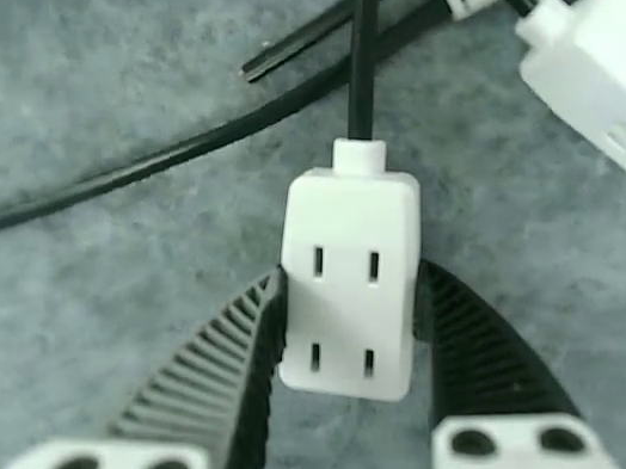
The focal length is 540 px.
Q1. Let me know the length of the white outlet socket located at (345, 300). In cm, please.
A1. Maybe 5.6 cm.

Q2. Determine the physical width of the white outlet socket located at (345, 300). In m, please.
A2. Something like 0.029 m.

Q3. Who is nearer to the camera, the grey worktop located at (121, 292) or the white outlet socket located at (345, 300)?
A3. That would be the white outlet socket.

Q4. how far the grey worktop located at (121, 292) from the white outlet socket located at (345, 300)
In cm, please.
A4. Around 6.0 cm.

